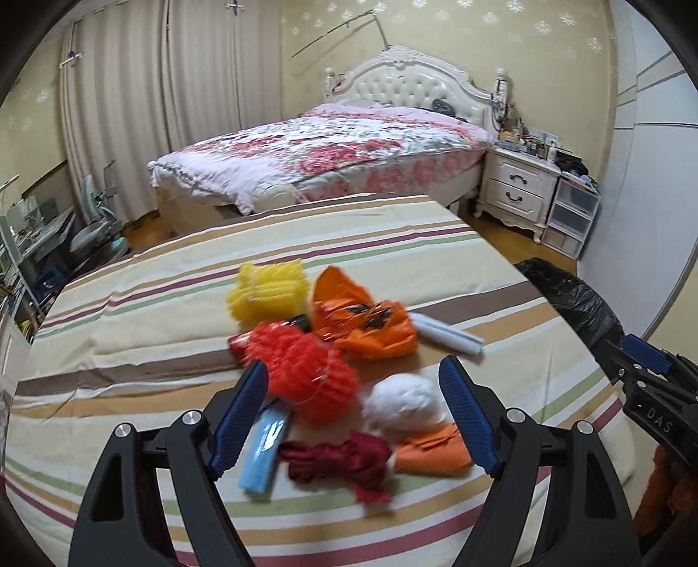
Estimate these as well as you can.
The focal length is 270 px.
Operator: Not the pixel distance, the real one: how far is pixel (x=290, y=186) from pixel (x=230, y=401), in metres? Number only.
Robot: 0.58
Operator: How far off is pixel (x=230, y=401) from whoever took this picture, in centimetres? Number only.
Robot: 8
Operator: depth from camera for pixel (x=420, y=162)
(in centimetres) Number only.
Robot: 95
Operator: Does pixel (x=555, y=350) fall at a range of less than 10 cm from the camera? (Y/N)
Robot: N
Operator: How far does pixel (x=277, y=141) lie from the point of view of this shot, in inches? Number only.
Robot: 38
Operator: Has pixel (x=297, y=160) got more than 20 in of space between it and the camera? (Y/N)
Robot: Y
